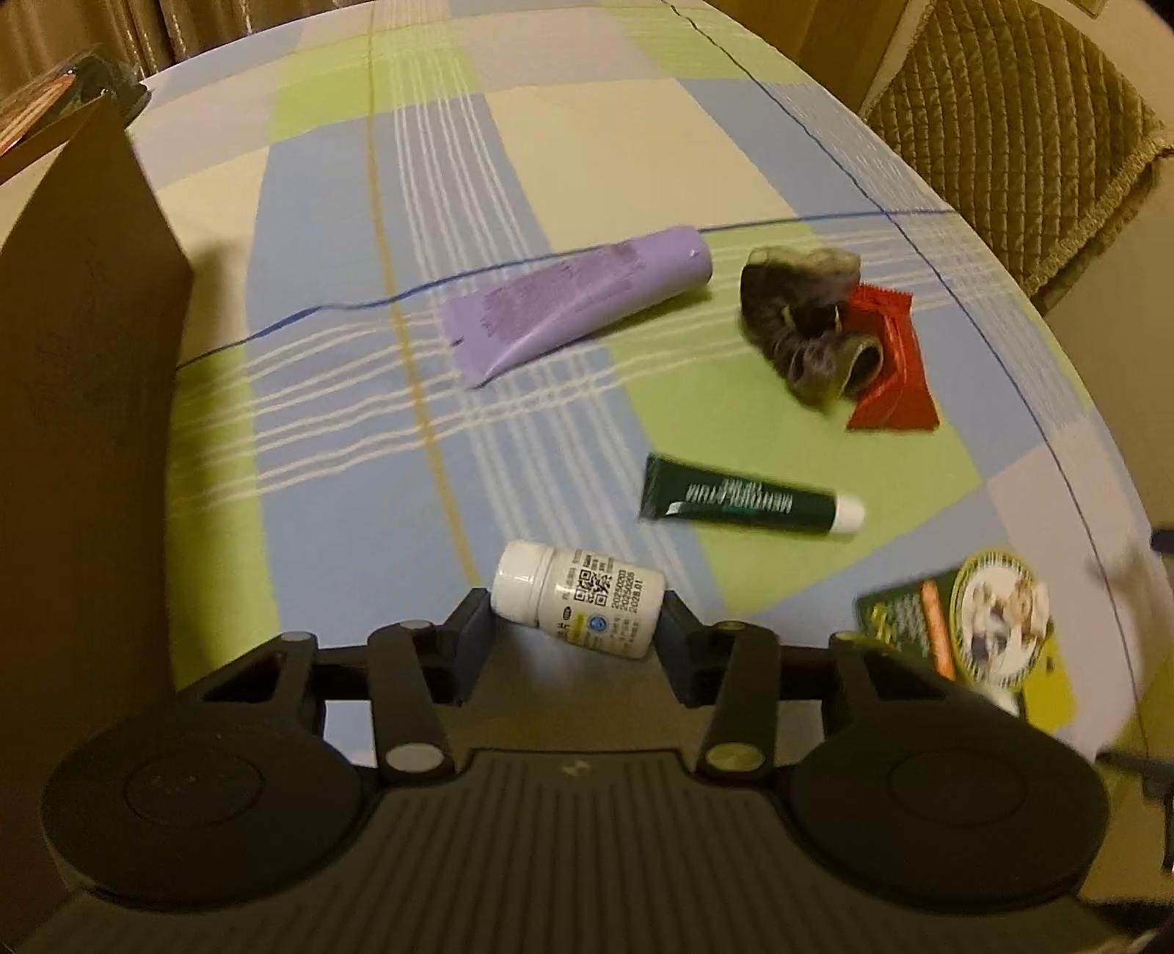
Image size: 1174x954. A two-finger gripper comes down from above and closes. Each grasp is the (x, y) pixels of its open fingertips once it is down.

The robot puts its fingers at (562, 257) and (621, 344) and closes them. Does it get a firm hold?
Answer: Yes

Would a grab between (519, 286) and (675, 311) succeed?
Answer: No

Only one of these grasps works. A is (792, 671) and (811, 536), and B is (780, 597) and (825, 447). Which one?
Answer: B

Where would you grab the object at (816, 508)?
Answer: [[745, 556], [758, 463]]

